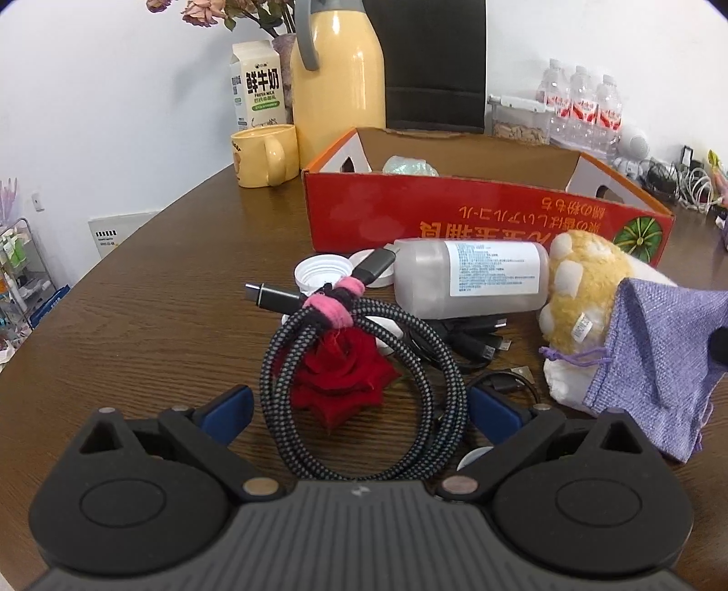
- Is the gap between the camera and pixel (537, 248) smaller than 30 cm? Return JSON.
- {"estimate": true}
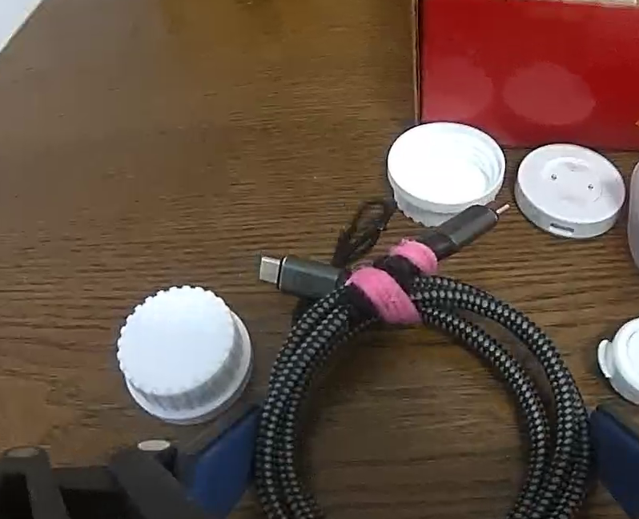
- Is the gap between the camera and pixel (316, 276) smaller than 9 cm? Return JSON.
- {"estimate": false}
